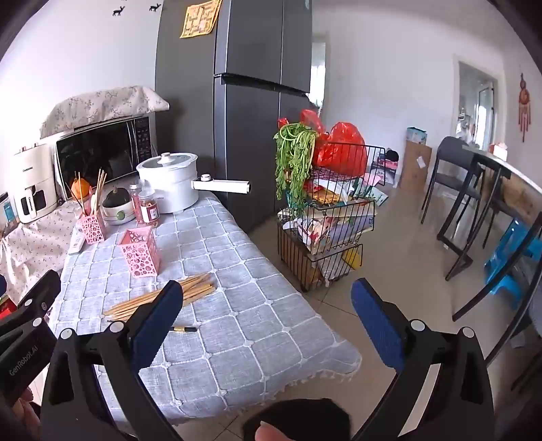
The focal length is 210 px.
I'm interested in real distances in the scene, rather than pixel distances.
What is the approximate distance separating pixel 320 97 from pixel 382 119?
87.0cm

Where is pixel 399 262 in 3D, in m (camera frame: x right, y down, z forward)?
(0.725, 0.232, 1.003)

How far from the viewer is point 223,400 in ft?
0.738

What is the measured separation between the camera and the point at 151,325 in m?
0.070

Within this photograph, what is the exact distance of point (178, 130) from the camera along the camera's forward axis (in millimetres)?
919

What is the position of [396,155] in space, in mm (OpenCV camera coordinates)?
(1568, -812, 2195)

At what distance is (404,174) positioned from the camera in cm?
211.0

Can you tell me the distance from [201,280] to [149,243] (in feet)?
0.470

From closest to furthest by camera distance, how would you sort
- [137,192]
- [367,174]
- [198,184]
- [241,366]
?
[241,366] < [137,192] < [367,174] < [198,184]

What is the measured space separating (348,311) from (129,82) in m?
1.580

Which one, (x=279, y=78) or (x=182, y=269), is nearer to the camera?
(x=182, y=269)

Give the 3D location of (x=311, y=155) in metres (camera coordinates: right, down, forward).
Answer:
(0.108, -0.170, 0.527)

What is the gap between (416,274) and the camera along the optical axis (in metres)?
0.908

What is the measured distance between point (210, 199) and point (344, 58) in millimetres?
2746

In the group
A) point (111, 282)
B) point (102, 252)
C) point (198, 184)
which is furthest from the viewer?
point (198, 184)

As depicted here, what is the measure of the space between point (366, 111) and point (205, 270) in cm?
274.0

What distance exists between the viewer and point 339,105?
2.422 metres

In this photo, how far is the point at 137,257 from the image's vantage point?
1.306ft

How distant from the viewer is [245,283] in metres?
0.432

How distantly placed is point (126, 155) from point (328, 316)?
1.055 m

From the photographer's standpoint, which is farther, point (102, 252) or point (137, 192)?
point (137, 192)

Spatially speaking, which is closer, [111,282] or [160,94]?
[111,282]

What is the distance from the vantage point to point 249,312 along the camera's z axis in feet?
1.190
